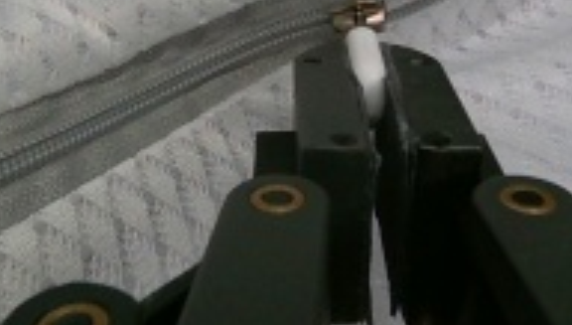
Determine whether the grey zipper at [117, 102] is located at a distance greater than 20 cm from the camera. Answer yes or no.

no

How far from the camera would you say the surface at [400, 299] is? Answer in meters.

0.086 m

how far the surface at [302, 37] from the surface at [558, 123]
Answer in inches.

2.2 in

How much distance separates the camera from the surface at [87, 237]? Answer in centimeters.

10.6 cm

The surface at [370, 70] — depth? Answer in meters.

0.100 m

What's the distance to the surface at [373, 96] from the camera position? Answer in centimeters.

9.7 cm

